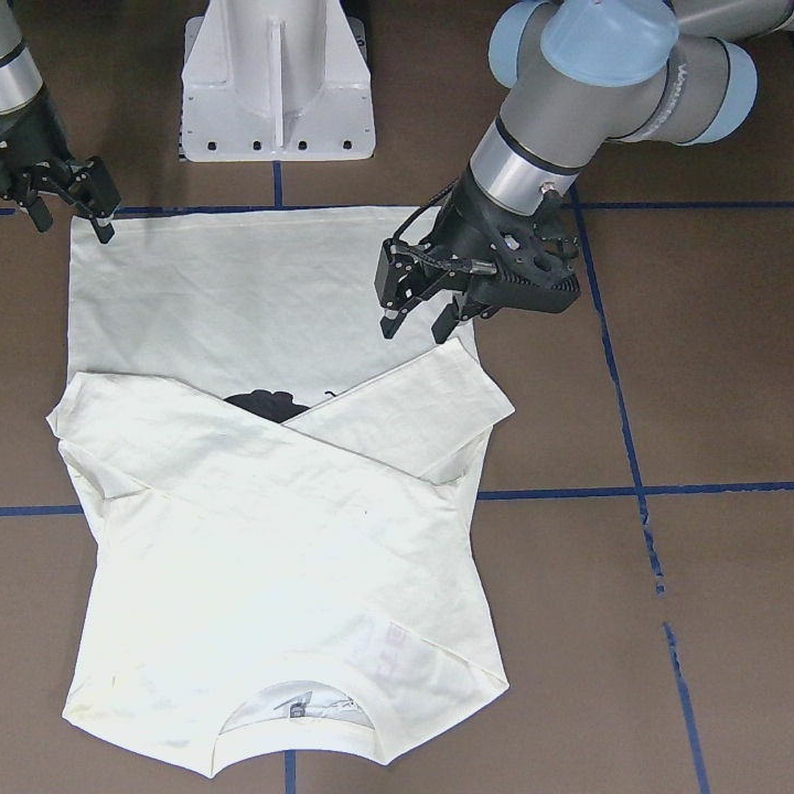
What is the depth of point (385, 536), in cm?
81.9
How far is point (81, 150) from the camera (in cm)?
102.1
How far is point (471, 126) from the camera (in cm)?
107.2
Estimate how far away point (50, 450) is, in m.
0.85
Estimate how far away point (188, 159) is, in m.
1.02
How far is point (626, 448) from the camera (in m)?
0.88
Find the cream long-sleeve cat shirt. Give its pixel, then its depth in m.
(275, 526), 0.816 m
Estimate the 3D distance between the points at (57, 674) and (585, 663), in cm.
53.0
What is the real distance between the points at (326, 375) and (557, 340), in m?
0.29
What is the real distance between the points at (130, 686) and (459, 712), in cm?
32.3
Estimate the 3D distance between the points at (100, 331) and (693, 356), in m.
0.72
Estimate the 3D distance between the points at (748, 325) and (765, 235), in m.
0.15
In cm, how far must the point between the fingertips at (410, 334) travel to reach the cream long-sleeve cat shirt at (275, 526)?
25.6
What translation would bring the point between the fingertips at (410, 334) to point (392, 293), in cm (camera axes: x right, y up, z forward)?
-2.3, 2.9, -7.1
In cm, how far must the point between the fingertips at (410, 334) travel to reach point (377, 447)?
18.1
